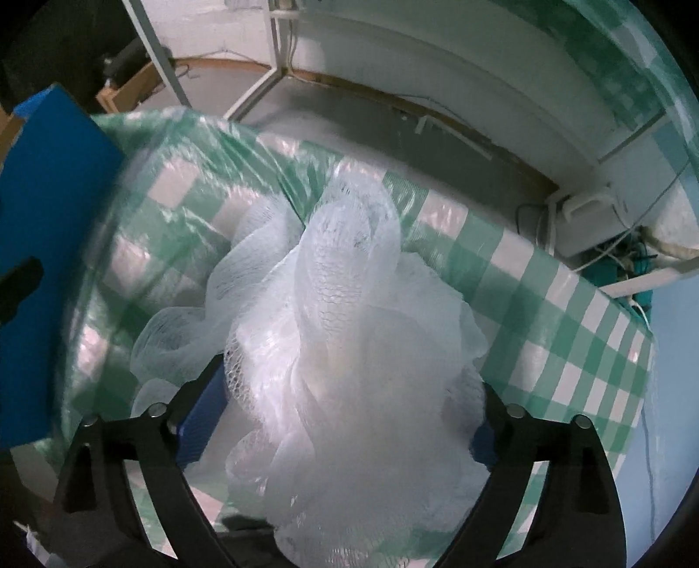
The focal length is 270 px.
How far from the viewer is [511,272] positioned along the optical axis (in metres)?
0.154

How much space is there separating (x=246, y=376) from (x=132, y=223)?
14.0 cm

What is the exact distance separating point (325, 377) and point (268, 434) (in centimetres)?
3.4

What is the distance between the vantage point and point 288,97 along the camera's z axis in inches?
23.83

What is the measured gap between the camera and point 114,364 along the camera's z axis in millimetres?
128

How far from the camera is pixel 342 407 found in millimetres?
94

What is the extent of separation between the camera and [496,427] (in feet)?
0.222

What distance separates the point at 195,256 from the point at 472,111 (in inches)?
27.85

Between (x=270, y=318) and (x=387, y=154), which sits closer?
(x=270, y=318)

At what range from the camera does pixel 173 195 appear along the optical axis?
0.150m

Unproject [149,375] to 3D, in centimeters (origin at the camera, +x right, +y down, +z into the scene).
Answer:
(-11.3, 5.5, 12.4)

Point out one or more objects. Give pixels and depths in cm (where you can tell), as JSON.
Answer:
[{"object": "white mesh bath pouf", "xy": [350, 332]}, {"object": "checked table", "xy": [568, 332], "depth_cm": 15.4}]

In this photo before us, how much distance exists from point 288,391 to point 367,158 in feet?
1.962

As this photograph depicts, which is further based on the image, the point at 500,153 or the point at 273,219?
the point at 500,153

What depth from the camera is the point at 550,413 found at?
0.487 ft

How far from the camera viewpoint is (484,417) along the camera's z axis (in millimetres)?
76

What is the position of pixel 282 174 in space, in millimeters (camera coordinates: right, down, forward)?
(-36, -69, 158)

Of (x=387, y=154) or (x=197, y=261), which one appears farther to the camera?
(x=387, y=154)
